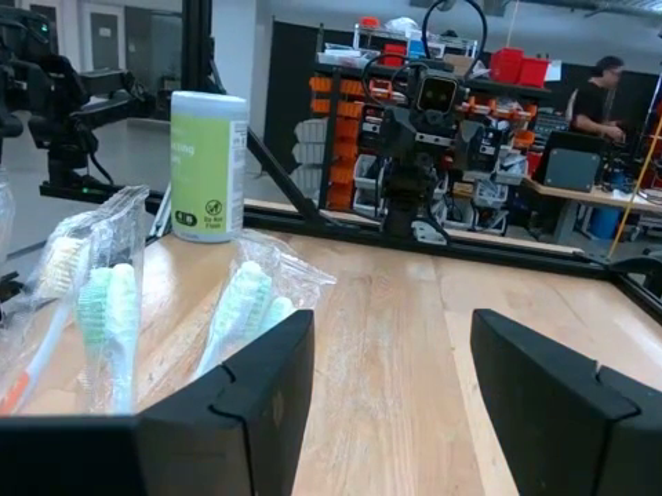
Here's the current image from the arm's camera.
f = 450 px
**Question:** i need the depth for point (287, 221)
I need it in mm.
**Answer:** 761

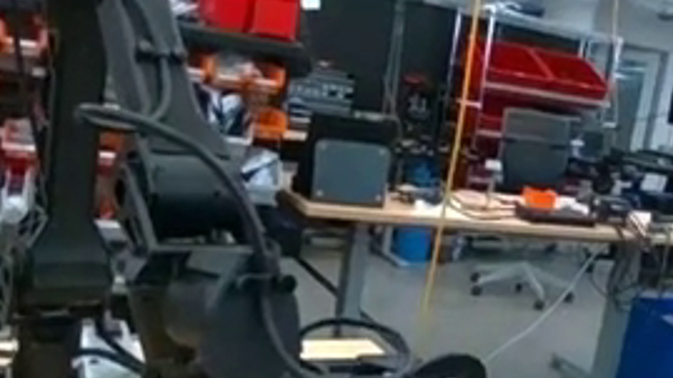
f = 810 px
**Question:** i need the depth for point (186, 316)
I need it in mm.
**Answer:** 471

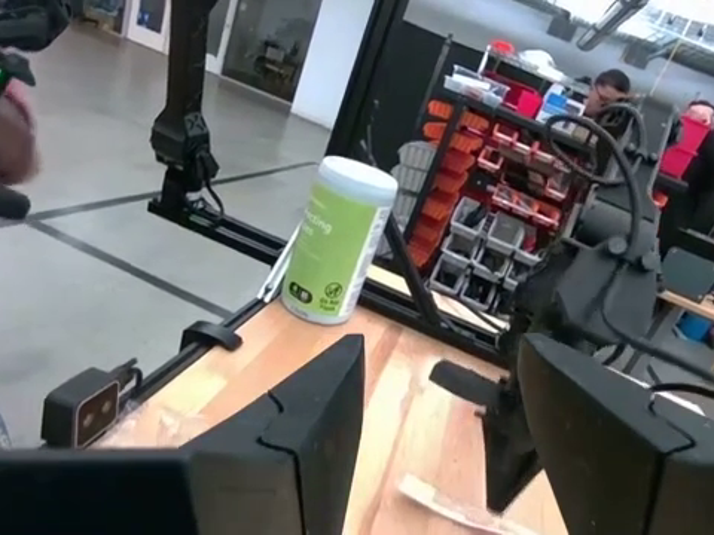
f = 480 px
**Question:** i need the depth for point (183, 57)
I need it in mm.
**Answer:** 695

